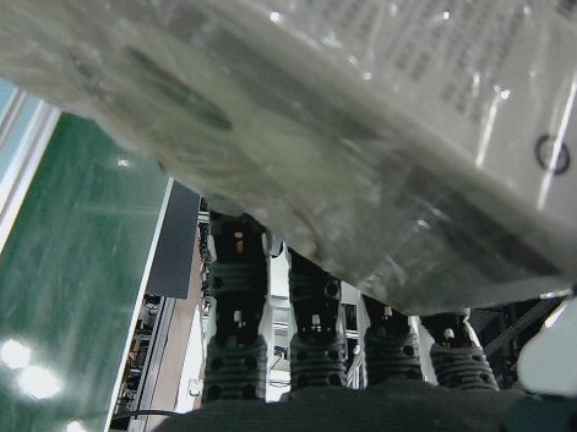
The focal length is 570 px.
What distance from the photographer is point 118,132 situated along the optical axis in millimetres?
139

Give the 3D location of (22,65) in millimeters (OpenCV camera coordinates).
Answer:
(-62, -35, 137)

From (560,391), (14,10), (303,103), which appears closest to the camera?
(560,391)

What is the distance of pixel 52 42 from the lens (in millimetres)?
129

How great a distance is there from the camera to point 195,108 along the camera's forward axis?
0.13 m

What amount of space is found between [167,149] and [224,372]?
6.9 centimetres

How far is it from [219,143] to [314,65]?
0.142ft

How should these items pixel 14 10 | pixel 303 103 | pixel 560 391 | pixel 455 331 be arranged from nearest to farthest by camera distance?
1. pixel 560 391
2. pixel 303 103
3. pixel 14 10
4. pixel 455 331

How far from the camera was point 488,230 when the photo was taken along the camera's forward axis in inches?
4.12

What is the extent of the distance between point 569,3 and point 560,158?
32 millimetres

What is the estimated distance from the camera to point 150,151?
0.14 metres

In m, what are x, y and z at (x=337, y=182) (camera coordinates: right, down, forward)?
(0.010, -0.007, 0.119)

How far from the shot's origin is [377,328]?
7.32 inches

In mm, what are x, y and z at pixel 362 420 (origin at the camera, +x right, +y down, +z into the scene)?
(13, 36, 100)

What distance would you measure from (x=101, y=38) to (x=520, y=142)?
0.280ft

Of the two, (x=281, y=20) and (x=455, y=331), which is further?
(x=455, y=331)

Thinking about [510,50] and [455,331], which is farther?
[455,331]

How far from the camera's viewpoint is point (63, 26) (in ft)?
0.40

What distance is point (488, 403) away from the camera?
4.00 inches

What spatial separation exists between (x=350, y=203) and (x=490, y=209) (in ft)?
0.11

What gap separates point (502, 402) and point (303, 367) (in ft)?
0.31

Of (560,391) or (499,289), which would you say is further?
(499,289)

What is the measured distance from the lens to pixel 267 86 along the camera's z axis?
105 mm
